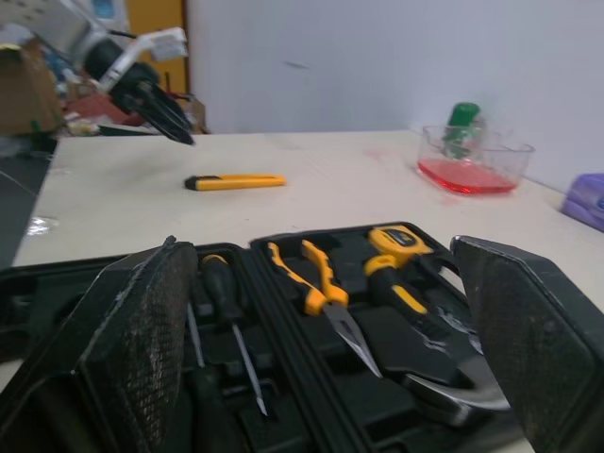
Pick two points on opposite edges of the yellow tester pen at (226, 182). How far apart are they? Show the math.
Actual size ≈ 14.5 cm
Opposite edges: (184, 184), (285, 180)
Size in the image = √((285 - 184)² + (184 - 180)²) = 101 px
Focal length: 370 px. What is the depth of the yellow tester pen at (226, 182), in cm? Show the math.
Distance = focal length × actual size / size in the image = 370 × 14.5 / 101 = 53.1 cm
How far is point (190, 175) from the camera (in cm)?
55.6
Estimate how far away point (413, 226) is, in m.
0.41
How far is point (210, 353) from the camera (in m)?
0.24
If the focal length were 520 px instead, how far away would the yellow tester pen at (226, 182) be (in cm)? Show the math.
Distance = focal length × actual size / size in the image = 520 × 14.5 / 101 = 74.7 cm
